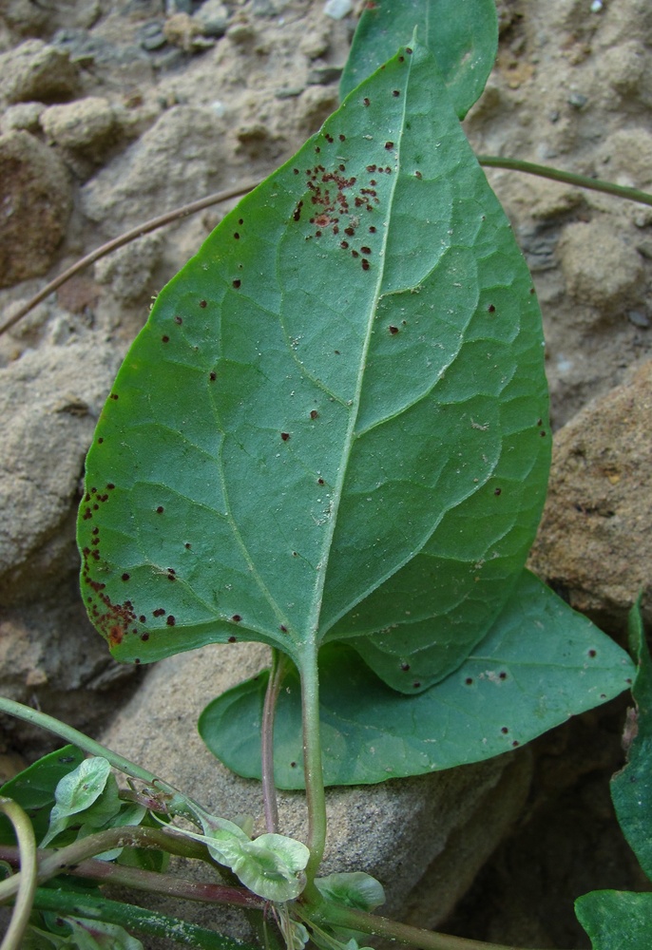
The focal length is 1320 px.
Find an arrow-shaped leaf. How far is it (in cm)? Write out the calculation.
Pixel: (331, 404)
Endpoints: (221, 641), (454, 114)
Size in pixels = √((454 - 221)² + (641 - 114)²) = 576 px
True size ≈ 6.3 cm
Distance from the camera = focal length × true size / size in pixels = 1320 × 6.3 / 576 = 14.4 cm
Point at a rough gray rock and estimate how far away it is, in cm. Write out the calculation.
Pixel: (353, 814)
Endpoints: (121, 712), (489, 852)
Size in pixels = √((489 - 121)² + (852 - 712)²) = 394 px
True size ≈ 4.7 cm
Distance from the camera = focal length × true size / size in pixels = 1320 × 4.7 / 394 = 15.7 cm
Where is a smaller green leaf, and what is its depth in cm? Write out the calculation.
Pixel: (442, 715)
Endpoints: (214, 753), (624, 655)
Size in pixels = √((624 - 214)² + (753 - 655)²) = 422 px
True size ≈ 4.8 cm
Distance from the camera = focal length × true size / size in pixels = 1320 × 4.8 / 422 = 15.0 cm
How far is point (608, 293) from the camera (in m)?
0.172
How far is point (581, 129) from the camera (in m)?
0.180
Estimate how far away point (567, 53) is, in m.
0.182
